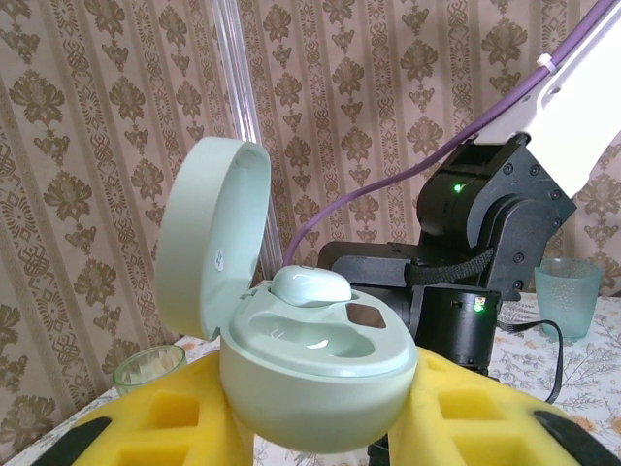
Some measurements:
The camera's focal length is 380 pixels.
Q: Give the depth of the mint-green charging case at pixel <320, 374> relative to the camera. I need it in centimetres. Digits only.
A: 5.9
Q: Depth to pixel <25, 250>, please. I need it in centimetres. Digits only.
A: 49.5
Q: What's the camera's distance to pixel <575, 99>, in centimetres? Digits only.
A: 21.8
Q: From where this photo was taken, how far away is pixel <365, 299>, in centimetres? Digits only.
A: 9.1
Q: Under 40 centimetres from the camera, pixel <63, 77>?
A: No
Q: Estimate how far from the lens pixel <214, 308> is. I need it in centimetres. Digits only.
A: 7.7
